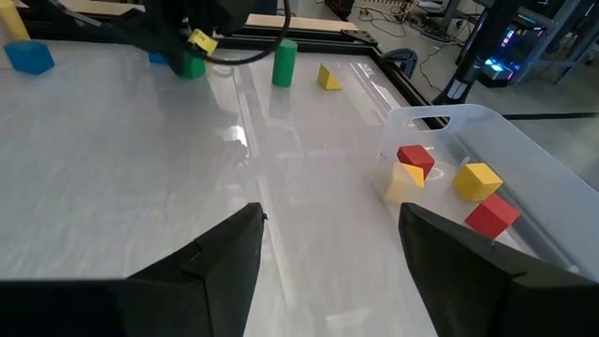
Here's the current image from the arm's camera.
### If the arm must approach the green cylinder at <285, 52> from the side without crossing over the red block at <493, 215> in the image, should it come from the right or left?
Left

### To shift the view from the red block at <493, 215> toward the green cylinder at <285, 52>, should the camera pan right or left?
Left

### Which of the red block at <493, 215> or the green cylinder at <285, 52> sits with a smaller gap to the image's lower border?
The red block

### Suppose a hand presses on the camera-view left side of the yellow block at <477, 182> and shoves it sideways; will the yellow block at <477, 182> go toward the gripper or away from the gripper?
Away from the gripper

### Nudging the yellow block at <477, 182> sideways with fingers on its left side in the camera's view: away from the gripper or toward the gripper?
Away from the gripper

